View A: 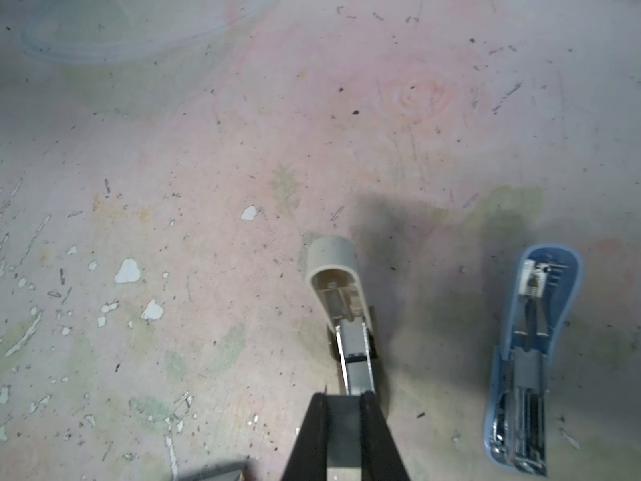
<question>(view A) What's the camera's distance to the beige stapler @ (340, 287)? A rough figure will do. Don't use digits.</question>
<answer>Twelve centimetres.</answer>
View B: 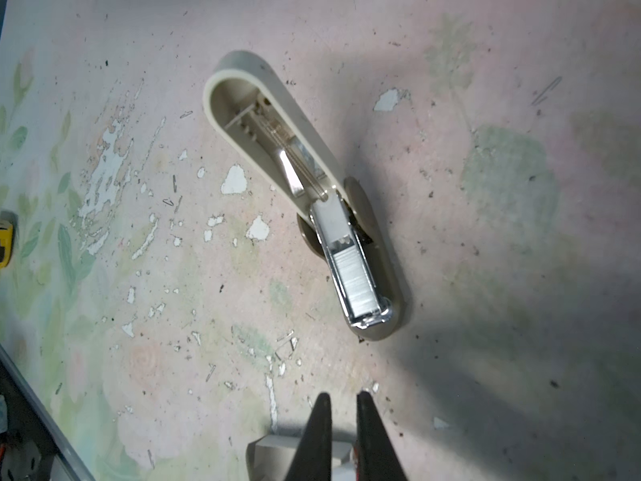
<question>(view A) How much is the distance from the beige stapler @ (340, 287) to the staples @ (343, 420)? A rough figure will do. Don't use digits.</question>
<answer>Five centimetres.</answer>
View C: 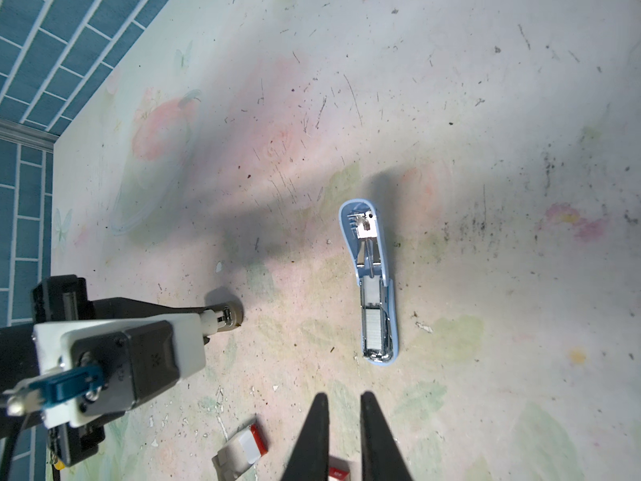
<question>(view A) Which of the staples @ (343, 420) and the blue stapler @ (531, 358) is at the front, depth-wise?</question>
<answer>The staples.</answer>
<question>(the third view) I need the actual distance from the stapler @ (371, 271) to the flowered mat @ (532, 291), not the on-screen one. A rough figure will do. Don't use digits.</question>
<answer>Ten centimetres.</answer>
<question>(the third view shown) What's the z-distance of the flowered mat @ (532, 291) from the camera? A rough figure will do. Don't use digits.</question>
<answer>Fifteen centimetres.</answer>
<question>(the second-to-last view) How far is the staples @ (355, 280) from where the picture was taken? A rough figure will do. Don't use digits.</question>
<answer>Eleven centimetres.</answer>
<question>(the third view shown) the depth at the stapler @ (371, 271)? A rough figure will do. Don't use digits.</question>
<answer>Nineteen centimetres.</answer>
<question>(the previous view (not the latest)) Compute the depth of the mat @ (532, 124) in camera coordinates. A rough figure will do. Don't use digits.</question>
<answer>Ten centimetres.</answer>
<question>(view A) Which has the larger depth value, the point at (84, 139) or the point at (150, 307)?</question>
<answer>The point at (84, 139).</answer>
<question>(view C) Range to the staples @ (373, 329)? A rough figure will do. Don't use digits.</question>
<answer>Nineteen centimetres.</answer>
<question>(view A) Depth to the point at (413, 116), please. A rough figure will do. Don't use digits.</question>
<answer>Eighteen centimetres.</answer>
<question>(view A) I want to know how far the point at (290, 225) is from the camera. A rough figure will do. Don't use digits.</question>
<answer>Nineteen centimetres.</answer>
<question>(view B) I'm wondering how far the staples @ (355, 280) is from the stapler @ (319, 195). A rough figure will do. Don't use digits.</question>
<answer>Four centimetres.</answer>
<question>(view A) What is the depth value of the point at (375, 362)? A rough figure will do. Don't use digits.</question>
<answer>Fifteen centimetres.</answer>
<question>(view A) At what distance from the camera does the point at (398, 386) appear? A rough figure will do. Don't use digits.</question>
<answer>Sixteen centimetres.</answer>
